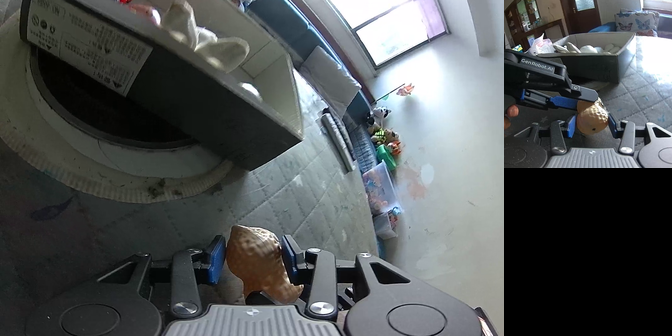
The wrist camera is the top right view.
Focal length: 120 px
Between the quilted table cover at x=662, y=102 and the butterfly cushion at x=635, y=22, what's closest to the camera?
the quilted table cover
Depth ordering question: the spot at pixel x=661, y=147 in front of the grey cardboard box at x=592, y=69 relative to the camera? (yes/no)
yes
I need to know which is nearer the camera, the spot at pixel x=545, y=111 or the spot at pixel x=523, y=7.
the spot at pixel x=545, y=111
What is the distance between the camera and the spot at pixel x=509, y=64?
3.6 inches
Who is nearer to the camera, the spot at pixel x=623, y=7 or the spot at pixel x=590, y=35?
the spot at pixel x=590, y=35
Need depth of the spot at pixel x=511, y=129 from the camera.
8.1 inches
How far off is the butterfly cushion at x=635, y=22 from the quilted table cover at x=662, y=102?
59.7 inches
